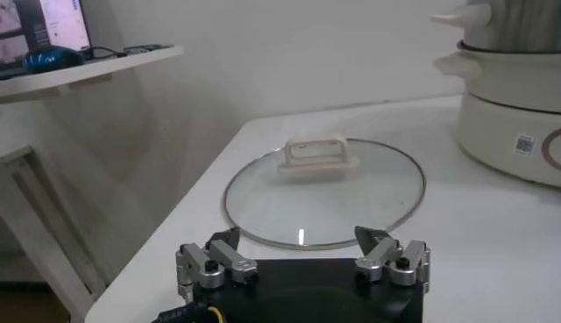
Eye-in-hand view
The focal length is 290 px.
Checking: how far is the surface at 523,131 from my camera right now? In m, please. Reply in plain English.

The estimated depth of the surface at 523,131 from the camera is 0.317 m.

Checking: how far is the cover at 324,179 from my camera right now? In m, please. Reply in plain English.

The estimated depth of the cover at 324,179 from the camera is 0.424 m.

Checking: how far is the surface at 429,99 from my camera right now? In m, please. Reply in plain English.

The estimated depth of the surface at 429,99 from the camera is 0.657 m.

Checking: how far is the surface at 299,73 from my camera right now? In m, please. Reply in plain English.

The estimated depth of the surface at 299,73 from the camera is 0.706 m.

Checking: how far is the surface at 393,196 from my camera right now? In m, please. Reply in plain English.

The estimated depth of the surface at 393,196 from the camera is 0.357 m.

Checking: how far is the surface at 345,297 from my camera right now? In m, please. Reply in plain English.

The estimated depth of the surface at 345,297 from the camera is 0.138 m.

What's the straight distance from the cover at 324,179 over to the surface at 299,73? In m, please. Reply in plain English.

The actual distance between the cover at 324,179 and the surface at 299,73 is close to 0.374 m.

